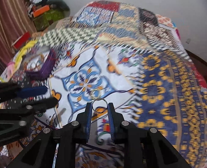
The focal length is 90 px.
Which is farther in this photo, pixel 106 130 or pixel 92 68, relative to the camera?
pixel 92 68

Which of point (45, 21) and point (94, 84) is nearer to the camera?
point (94, 84)

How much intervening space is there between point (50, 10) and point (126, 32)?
151.9 centimetres

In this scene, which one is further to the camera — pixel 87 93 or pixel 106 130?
pixel 87 93

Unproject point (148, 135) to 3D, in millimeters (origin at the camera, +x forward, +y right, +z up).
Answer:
(63, 38, -43)

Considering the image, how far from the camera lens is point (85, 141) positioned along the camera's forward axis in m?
0.065

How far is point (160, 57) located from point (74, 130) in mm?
205

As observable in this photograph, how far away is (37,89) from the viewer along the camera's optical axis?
0.130m

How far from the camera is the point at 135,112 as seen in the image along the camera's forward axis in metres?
0.125

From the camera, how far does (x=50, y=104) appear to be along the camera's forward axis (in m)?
0.120

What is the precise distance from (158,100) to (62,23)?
3.752ft

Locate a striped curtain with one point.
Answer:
(3,16)

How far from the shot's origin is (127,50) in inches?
7.65

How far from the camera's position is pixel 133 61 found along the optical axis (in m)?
0.185

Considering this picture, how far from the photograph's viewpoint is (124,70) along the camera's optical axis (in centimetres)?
18.0

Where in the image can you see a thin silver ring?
(100, 99)

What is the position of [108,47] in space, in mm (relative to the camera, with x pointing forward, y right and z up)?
(200, 13, 83)

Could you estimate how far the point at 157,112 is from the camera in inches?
4.32

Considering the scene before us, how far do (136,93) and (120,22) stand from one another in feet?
1.531
